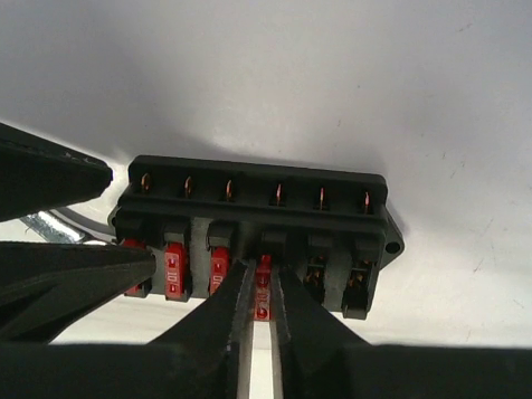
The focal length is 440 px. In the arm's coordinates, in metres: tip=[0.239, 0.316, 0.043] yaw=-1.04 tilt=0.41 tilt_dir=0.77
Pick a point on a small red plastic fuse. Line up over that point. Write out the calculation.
Small red plastic fuse: at (176, 250)
Where the gripper would land: (263, 231)
Offset right in the image ~ -0.025 m
Offset up in the image ~ 0.009 m (measured in the arm's xy plane; from this camera angle, the point appears below the landing spot)
Image right, in the arm's axes = (cos(yaw), sin(yaw)) = (cos(-1.04), sin(-1.04)) = (0.506, -0.862)
Image up, in the arm's axes = (-sin(yaw), cos(yaw)) = (0.862, 0.506)
Move = offset right * image right + offset up * image up = -0.025 * (0.506, -0.862) + 0.009 * (0.862, 0.506) = (-0.005, 0.026) m
New position = tip + move = (0.239, 0.316) + (-0.005, 0.026) = (0.234, 0.342) m
Length of the move = sqrt((-0.005)**2 + 0.026**2) = 0.026 m
Lined up before the move (within 0.02 m)? 0.026 >= 0.02, so no
